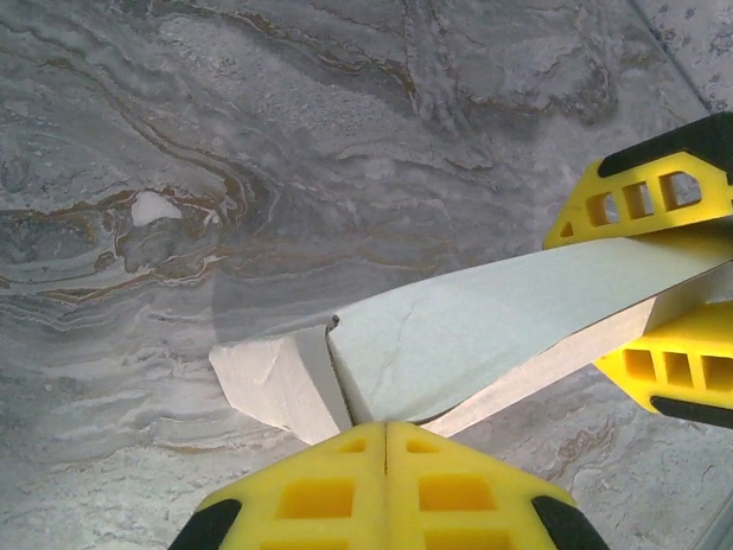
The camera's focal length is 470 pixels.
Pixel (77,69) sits 23.8 centimeters from the camera.
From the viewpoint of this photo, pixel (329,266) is 25.1 centimeters away.
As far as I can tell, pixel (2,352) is 18.1 centimeters from the camera.
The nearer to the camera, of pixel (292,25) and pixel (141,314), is pixel (141,314).
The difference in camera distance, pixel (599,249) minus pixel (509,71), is -25.6 centimeters.
